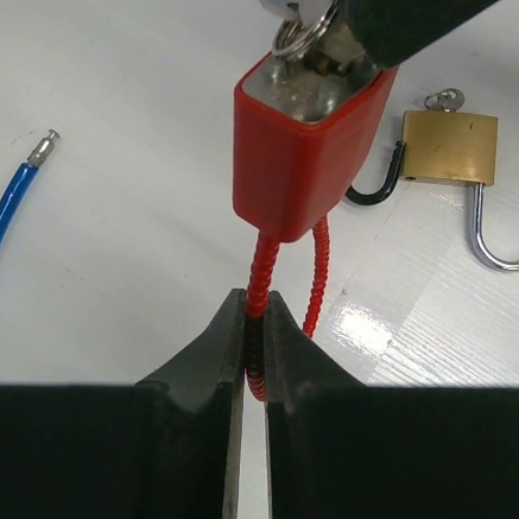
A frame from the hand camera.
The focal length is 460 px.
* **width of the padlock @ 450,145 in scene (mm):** 66
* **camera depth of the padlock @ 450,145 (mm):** 330
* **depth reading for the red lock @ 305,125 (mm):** 70
